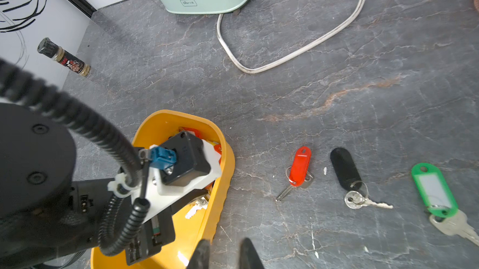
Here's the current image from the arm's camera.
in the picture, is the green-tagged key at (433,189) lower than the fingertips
no
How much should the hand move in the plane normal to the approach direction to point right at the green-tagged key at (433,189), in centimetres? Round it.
21 right; 3 down
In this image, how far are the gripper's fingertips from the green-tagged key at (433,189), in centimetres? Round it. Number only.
22
